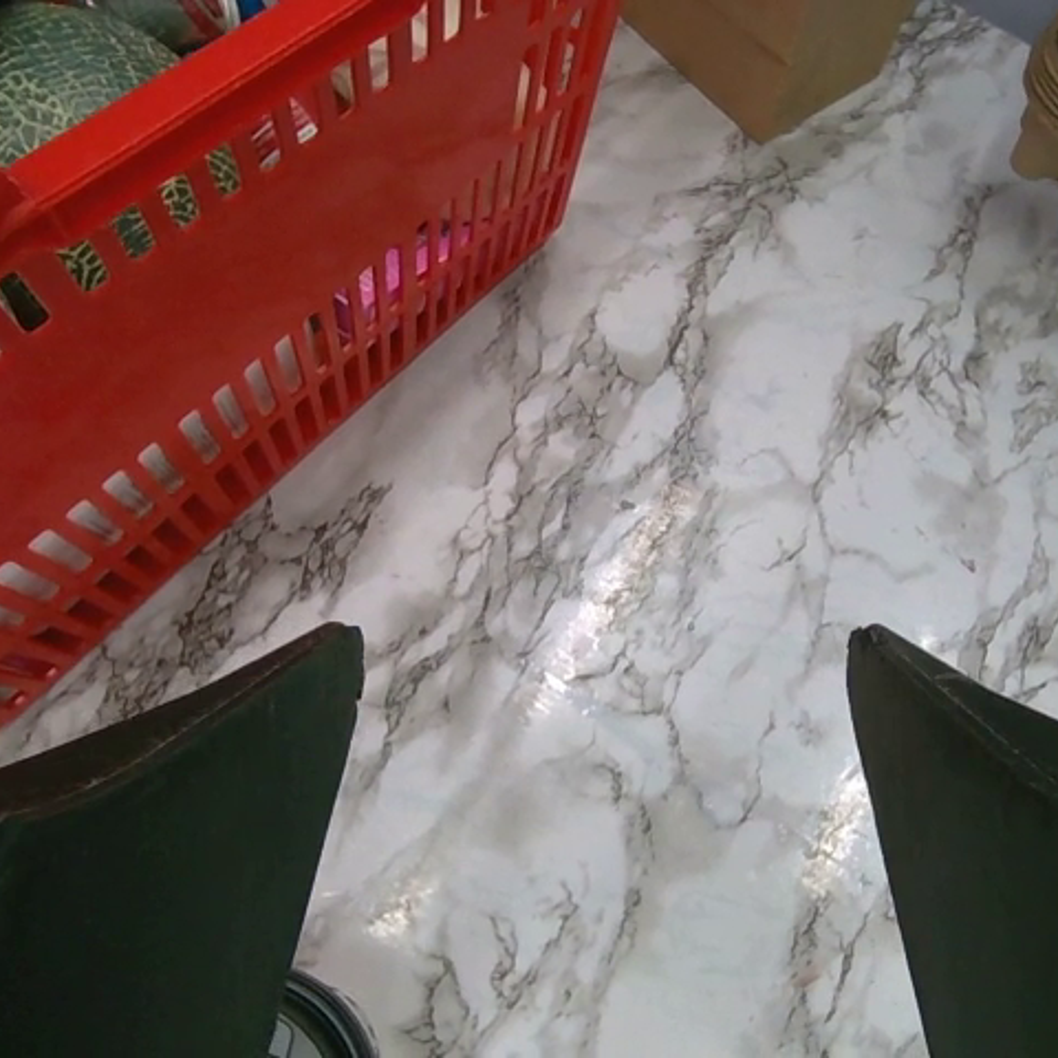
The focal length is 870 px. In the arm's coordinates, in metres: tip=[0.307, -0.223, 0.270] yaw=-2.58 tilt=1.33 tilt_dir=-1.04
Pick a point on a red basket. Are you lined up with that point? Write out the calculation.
Red basket: pixel (100, 439)
Spot straight below the gripper: (556, 833)
Offset right in the picture ~ -0.155 m
Offset up in the picture ~ 0.102 m
Picture right, in the arm's axes = (cos(yaw), sin(yaw)) = (cos(-2.58), sin(-2.58)) = (-0.846, -0.533)
Picture up, in the arm's axes = (-sin(yaw), cos(yaw)) = (0.533, -0.846)
Move = offset right * picture right + offset up * picture up = -0.155 * (-0.846, -0.533) + 0.102 * (0.533, -0.846) = (0.185, -0.004) m
Goal = tip + move = (0.307, -0.223) + (0.185, -0.004) = (0.492, -0.227) m
Distance to move = sqrt(0.185**2 + (-0.004)**2) = 0.185 m
Lined up (within 0.02 m)? 0.185 >= 0.02, so no
